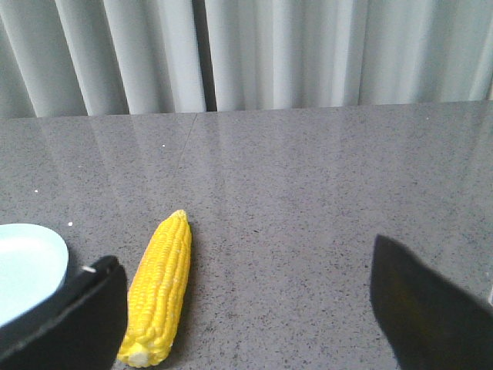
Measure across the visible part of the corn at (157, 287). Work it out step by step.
Physical span ~ 4.6 cm
Endpoints: (132, 282), (184, 294)
Apparent span = sqrt((184 - 132)**2 + (294 - 282)**2) = 53 px
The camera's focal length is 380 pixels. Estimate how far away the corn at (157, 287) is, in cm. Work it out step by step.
Depth = focal length * physical span / apparent span = 380 * 4.6 / 53 = 33.0 cm
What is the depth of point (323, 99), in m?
0.744
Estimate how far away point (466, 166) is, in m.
0.531
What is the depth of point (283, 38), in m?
0.674
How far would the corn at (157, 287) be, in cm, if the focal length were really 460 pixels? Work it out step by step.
Depth = focal length * physical span / apparent span = 460 * 4.6 / 53 = 39.9 cm
